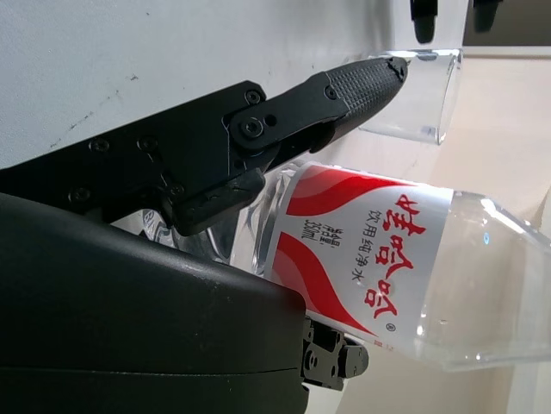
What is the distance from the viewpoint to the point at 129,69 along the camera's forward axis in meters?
0.124

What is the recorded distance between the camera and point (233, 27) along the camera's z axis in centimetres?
15.9

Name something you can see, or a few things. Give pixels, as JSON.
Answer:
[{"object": "bottle", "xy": [379, 259]}]

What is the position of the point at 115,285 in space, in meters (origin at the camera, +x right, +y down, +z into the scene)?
(-0.027, 0.012, 0.053)

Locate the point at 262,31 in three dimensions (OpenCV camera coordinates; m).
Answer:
(-0.011, -0.092, 0.176)

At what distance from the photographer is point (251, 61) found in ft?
0.576

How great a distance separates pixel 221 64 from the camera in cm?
15.9

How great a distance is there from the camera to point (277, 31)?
0.609 feet

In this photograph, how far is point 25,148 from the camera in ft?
0.338

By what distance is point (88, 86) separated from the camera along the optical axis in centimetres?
11.3

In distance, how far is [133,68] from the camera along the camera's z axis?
0.125m

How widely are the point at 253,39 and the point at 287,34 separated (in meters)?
0.031
